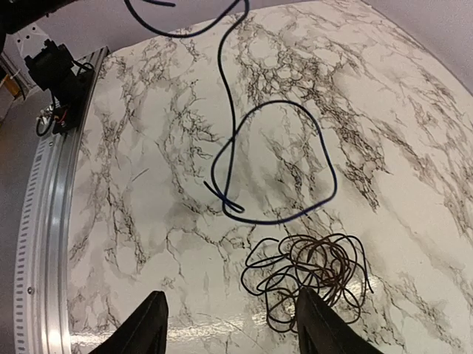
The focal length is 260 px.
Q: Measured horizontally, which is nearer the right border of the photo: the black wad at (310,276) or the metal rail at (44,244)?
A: The black wad
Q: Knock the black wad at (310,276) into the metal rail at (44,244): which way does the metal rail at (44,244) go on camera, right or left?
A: Left
